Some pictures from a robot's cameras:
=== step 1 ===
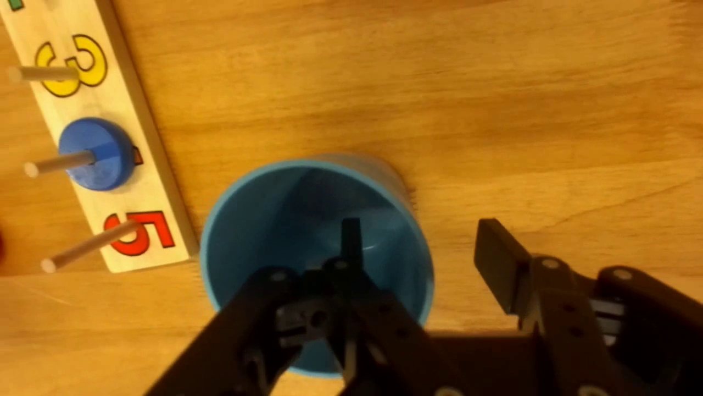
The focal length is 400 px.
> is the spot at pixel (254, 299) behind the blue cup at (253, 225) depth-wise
No
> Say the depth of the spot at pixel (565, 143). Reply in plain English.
The spot at pixel (565, 143) has a depth from the camera of 185 mm.
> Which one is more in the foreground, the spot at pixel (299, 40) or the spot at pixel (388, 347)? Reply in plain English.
Of the two, the spot at pixel (299, 40) and the spot at pixel (388, 347), the one nearest the camera is the spot at pixel (388, 347).
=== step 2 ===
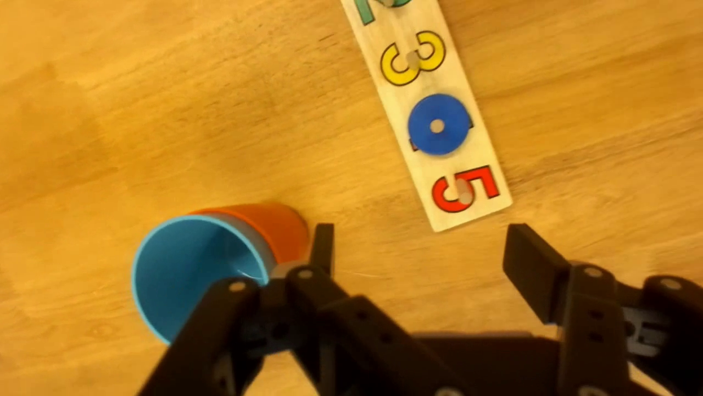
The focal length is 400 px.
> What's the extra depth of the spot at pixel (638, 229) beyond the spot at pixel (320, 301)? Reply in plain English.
The spot at pixel (638, 229) sits deeper in the scene than the spot at pixel (320, 301), by 153 mm.
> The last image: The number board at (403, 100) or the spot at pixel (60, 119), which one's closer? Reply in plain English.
The nearer to the camera, of the spot at pixel (60, 119) and the number board at (403, 100), is the number board at (403, 100).
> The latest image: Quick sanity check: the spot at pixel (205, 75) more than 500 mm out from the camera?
No
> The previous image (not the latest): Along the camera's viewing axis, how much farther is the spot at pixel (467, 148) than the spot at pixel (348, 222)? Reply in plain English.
The extra depth of the spot at pixel (467, 148) over the spot at pixel (348, 222) is 34 mm.
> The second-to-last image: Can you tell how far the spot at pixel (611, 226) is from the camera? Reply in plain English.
From the lens, the spot at pixel (611, 226) is about 191 mm away.
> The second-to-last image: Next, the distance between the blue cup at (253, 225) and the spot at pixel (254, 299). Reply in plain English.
The blue cup at (253, 225) and the spot at pixel (254, 299) sit about 61 mm from each other.
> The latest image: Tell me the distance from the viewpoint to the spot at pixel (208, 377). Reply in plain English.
The spot at pixel (208, 377) lies at roughly 80 mm from the camera.
